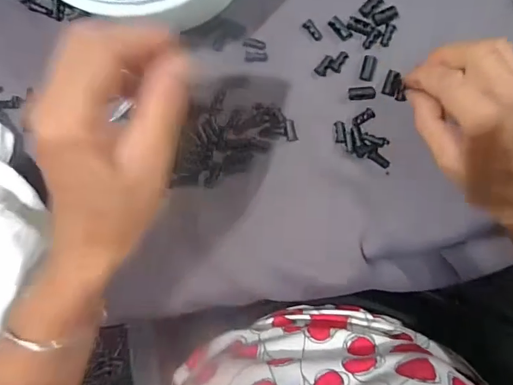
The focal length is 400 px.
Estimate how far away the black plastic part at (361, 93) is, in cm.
30.7
